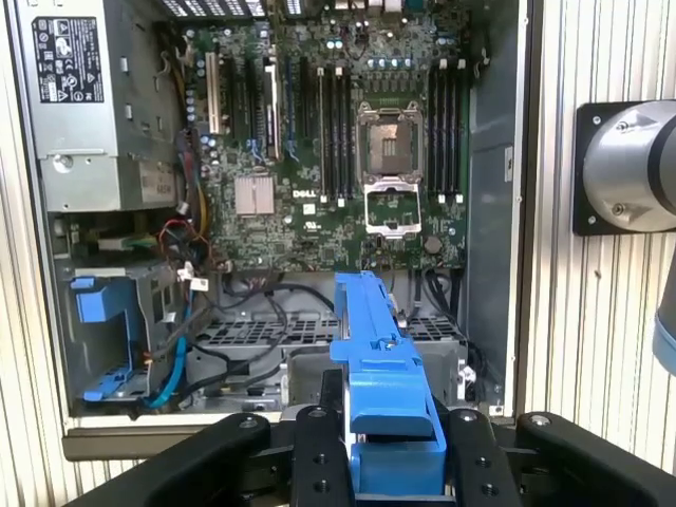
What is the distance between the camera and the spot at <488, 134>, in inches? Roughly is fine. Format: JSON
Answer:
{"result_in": 17}
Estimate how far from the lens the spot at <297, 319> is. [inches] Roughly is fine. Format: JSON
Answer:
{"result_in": 21}
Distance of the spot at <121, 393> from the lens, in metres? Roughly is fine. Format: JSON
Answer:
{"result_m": 0.39}
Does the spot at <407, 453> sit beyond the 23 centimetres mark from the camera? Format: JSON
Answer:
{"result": false}
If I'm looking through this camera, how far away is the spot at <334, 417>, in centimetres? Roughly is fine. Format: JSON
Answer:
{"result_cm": 11}
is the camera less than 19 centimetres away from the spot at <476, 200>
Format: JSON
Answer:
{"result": false}
